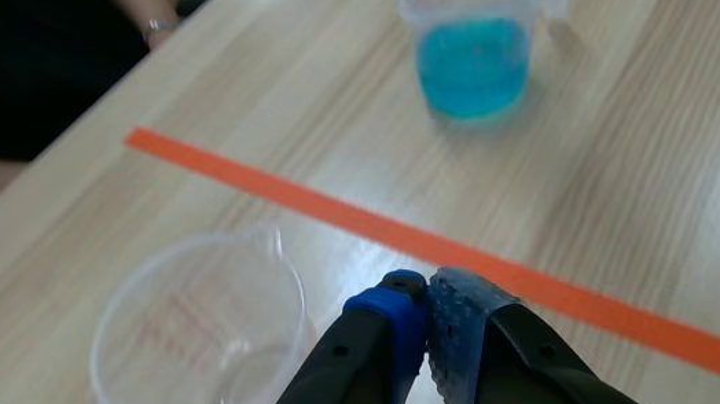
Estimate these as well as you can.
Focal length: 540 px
### The liquid: how wide?
7.4 cm

### What's the camera's distance to the liquid?
34.3 cm

